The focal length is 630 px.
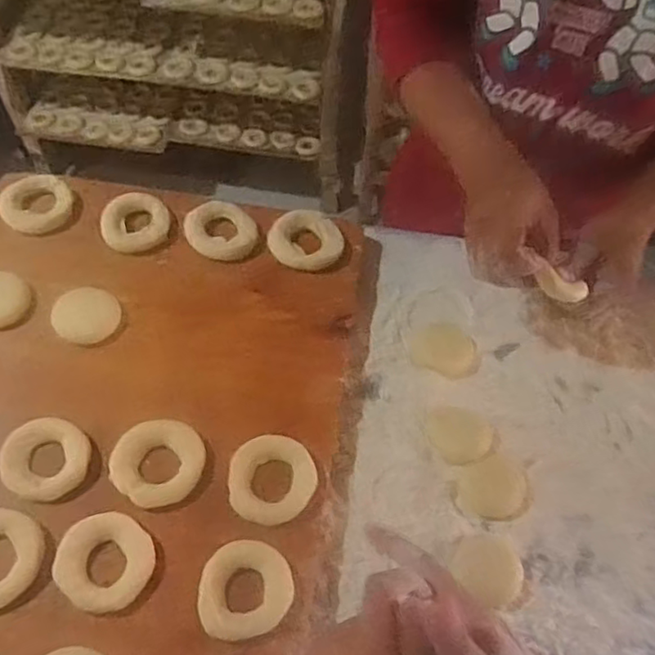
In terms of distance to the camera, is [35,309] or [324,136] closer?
[35,309]

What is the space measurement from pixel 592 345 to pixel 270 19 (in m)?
1.25

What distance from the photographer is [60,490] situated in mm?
554

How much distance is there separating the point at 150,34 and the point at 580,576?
1.68 metres

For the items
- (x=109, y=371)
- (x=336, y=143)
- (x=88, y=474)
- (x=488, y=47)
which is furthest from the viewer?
(x=336, y=143)

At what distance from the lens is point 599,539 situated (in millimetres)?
590

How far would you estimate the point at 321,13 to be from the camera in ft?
5.12

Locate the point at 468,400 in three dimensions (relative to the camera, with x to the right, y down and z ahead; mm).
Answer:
(148, 78, 660)

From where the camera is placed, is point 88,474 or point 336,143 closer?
point 88,474

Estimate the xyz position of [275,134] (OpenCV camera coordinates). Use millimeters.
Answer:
(-149, -542, 1861)

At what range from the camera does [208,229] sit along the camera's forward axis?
0.73 meters

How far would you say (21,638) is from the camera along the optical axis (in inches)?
19.19

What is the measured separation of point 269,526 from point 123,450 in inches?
6.05

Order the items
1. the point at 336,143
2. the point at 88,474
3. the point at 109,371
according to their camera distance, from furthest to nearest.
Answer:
the point at 336,143 > the point at 109,371 > the point at 88,474

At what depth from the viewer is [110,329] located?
2.140 feet

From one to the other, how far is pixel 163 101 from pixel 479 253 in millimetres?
1582

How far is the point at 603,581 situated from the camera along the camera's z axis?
1.855 feet

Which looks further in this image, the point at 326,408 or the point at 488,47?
the point at 488,47

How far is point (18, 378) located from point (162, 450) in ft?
0.56

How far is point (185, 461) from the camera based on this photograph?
0.58 meters

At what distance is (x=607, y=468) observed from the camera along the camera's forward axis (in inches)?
24.67

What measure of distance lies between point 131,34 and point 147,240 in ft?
4.08

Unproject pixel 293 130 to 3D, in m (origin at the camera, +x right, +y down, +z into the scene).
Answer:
(-0.097, -0.546, 1.836)
